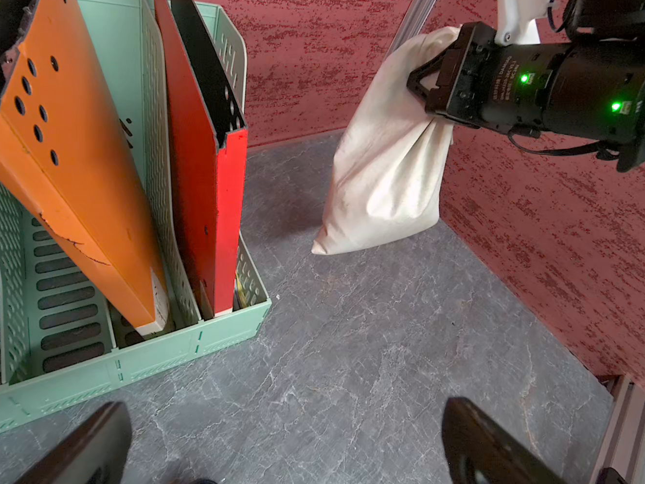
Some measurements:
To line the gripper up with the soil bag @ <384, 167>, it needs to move 4.0 inches to the right.
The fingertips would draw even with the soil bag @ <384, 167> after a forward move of 10.5 inches.
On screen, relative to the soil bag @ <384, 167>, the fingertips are lower.
